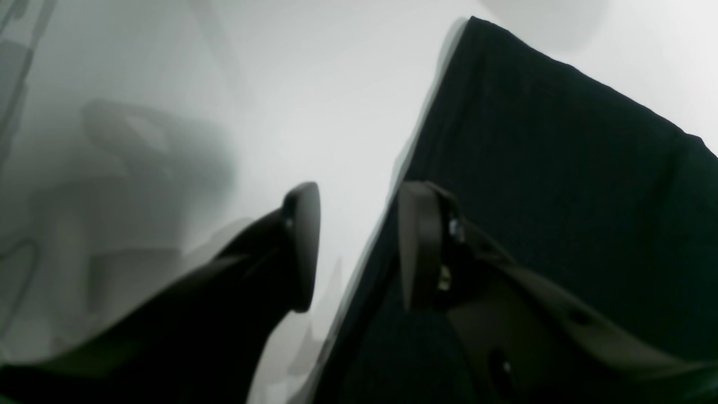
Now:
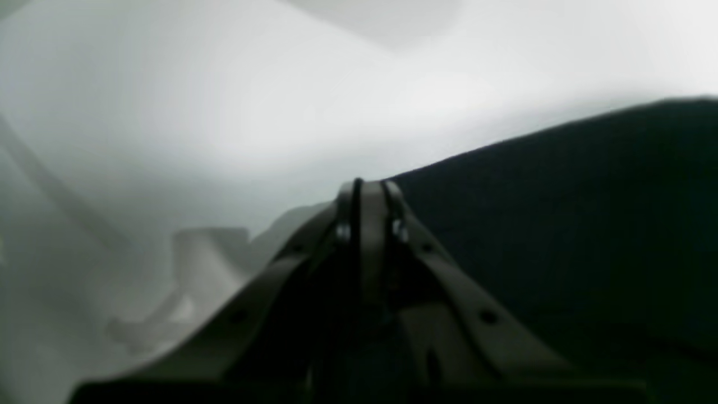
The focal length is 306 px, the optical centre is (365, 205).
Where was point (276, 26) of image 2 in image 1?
out of view
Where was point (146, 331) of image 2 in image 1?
[220, 190]
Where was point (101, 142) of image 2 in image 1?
[265, 16]
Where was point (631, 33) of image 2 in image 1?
[709, 112]
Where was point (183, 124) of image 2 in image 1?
[342, 31]
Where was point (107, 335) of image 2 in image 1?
[180, 179]
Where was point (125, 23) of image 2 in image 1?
out of view
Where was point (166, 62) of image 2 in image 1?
out of view
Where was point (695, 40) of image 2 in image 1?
out of view
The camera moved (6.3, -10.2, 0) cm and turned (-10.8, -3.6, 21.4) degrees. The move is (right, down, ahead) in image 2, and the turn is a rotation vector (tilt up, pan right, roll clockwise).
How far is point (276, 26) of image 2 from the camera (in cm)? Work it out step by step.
Same point in image 1: out of view, so can't triangulate
Depth by eye ≈ 19.8 cm
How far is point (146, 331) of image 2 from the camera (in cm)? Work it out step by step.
Same point in image 1: (220, 190)
Lens distortion: small
With the camera's turn undone = (220, 190) rotated by (10.8, 3.6, -21.4) degrees = (235, 184)
Parallax in y = 184 - 331 = -147 px
Pixels from centre = 184 - 205 = -21 px
Depth = (focal length * move down - pixels from centre * move ahead) / parallax = (306 * (-10.2) - (-21) * 0) / (-147) = (-3121.2 - 0) / (-147) = -3121.2 / (-147) = 21.2 cm
